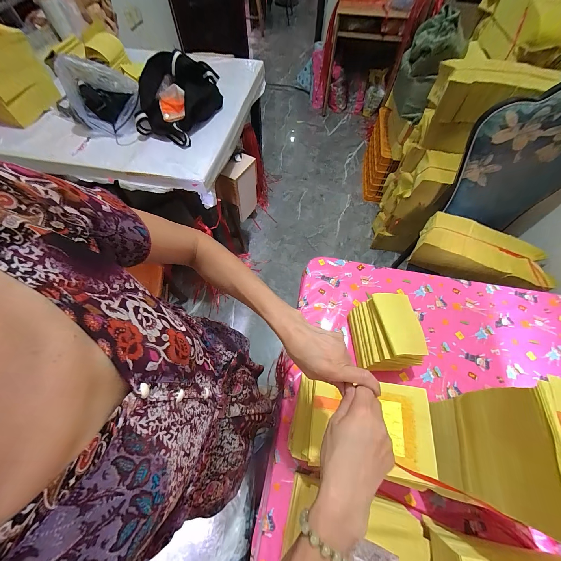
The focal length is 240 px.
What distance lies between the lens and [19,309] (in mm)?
150

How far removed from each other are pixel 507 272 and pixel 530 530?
2.611 ft

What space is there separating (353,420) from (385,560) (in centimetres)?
39.0

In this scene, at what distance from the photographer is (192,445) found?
0.258 m

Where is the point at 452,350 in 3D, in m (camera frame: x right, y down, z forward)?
(0.471, 0.191, 0.661)

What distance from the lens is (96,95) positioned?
3.322 ft

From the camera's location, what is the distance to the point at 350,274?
766 millimetres

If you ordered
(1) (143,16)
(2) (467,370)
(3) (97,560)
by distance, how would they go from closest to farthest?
(3) (97,560) < (2) (467,370) < (1) (143,16)

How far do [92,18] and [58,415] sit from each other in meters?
2.176

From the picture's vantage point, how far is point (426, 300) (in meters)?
0.731

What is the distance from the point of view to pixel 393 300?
1.977ft

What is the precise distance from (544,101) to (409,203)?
0.588 m

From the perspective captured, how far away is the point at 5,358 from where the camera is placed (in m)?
0.131

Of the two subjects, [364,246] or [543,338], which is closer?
[543,338]

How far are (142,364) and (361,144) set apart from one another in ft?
7.984

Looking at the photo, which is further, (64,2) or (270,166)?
(270,166)

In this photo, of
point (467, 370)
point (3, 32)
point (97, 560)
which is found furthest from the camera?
point (3, 32)

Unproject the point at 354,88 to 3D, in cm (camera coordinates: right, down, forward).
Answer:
(65.7, -170.4, 214.9)

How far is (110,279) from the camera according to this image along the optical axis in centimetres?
21.6

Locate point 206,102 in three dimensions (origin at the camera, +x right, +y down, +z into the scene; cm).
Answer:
(-31.2, -74.7, 101.5)

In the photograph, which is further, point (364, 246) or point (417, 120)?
point (364, 246)

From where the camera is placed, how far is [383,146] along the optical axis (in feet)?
5.438

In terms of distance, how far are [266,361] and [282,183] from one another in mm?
1428
